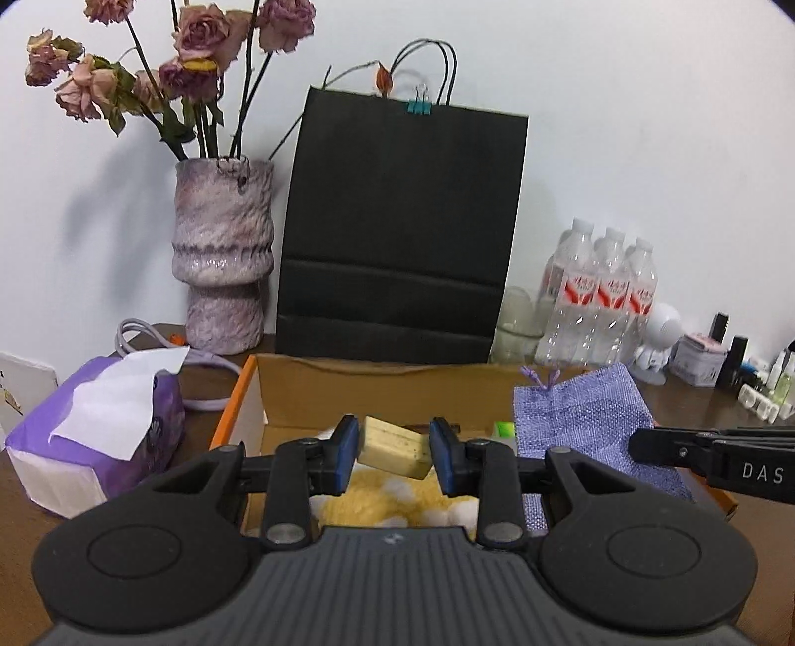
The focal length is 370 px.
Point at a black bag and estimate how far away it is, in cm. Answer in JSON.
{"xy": [401, 205], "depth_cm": 38.9}
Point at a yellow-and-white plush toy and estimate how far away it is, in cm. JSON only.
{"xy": [379, 499], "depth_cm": 18.5}
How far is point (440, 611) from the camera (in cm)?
4.1
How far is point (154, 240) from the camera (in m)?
0.484
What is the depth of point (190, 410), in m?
0.318
